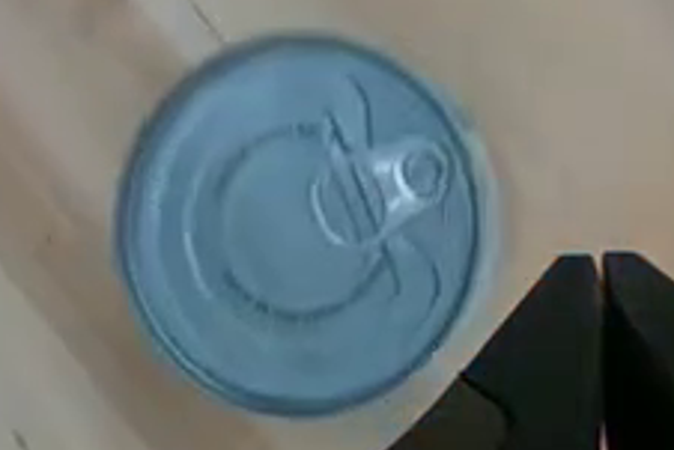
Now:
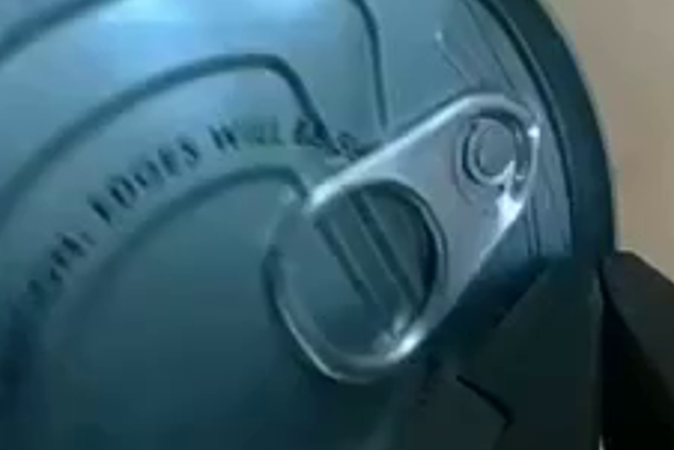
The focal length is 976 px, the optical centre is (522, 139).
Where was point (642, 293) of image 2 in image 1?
on the gripper
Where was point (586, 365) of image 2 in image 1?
on the gripper
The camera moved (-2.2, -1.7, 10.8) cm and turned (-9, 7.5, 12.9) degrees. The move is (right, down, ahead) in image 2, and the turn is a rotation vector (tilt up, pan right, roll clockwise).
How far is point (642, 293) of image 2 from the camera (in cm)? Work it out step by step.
In image 1: it moves with the camera, so can't triangulate
Depth ≈ 9.5 cm
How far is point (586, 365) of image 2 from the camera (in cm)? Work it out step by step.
In image 1: it moves with the camera, so can't triangulate
Depth ≈ 7.8 cm
